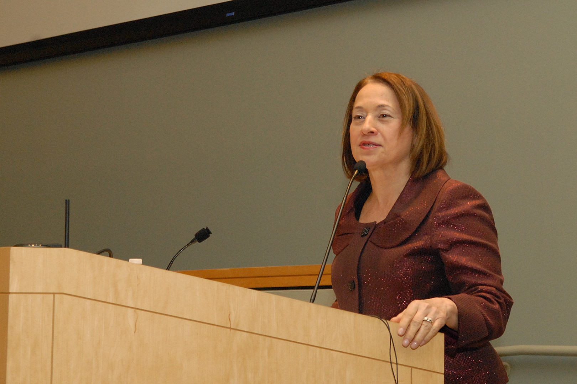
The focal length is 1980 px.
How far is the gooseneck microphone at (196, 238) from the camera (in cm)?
436.1
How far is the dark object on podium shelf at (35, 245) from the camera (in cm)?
346.9
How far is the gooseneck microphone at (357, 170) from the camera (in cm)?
411.4
